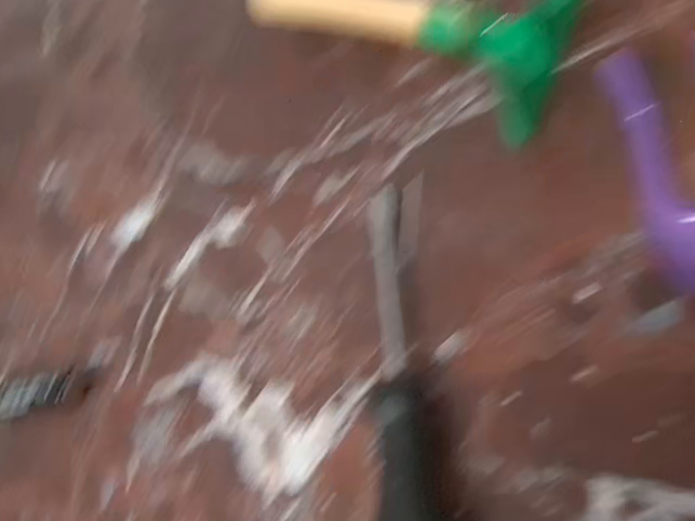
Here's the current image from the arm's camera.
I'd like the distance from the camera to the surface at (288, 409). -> 11.0 in
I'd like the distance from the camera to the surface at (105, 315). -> 13.4 in
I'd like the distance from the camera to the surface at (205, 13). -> 15.2 in
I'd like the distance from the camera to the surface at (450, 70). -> 11.7 in
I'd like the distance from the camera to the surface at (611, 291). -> 9.2 in
